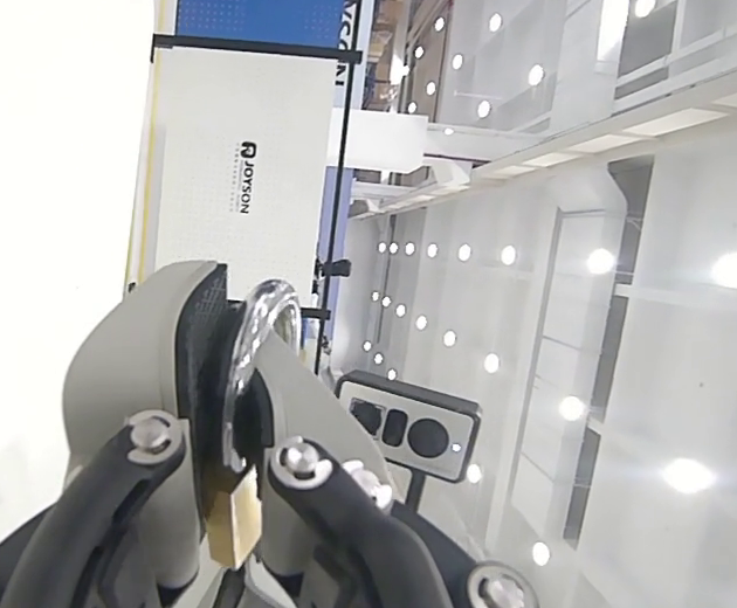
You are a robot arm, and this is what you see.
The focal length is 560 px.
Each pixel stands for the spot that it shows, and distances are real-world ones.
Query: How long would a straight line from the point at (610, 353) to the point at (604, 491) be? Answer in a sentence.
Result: I get 1.73m.
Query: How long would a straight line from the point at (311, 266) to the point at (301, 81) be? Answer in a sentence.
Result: I get 1.01m.
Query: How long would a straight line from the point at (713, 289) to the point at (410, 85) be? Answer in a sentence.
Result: I get 5.08m.
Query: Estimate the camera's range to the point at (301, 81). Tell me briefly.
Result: 3.08m from the camera.
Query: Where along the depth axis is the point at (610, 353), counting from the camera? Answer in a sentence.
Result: The depth is 7.87m.
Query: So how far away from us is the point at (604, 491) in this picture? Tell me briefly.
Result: Estimated at 7.59m.
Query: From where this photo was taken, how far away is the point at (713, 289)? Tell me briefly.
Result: Maybe 7.21m.
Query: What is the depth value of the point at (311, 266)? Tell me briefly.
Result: About 3.22m from the camera.
